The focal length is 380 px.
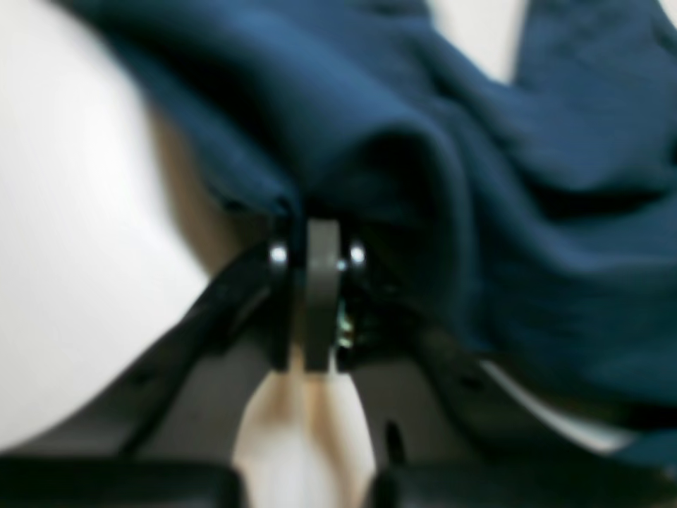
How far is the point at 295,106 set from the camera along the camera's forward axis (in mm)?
111

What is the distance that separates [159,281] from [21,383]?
0.184 feet

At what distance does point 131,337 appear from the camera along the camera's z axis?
13.2cm

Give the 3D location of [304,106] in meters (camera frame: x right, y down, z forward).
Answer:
(-0.010, -0.042, 0.110)

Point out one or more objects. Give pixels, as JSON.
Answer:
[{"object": "t-shirt", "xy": [553, 177]}]

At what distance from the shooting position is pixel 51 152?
138 millimetres

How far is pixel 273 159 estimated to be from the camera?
0.384ft

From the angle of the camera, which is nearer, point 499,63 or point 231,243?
point 231,243

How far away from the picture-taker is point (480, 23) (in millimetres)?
207

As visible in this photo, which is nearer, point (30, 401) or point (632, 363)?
point (30, 401)

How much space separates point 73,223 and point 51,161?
27 mm

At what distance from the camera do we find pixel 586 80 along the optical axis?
20.0 centimetres

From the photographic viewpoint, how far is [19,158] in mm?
135

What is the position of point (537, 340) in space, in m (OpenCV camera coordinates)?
(0.074, 0.033, 0.151)

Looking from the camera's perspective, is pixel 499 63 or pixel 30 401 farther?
pixel 499 63

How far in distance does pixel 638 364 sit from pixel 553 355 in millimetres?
37

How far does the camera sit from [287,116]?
11.2 cm

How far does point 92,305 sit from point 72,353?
18 millimetres
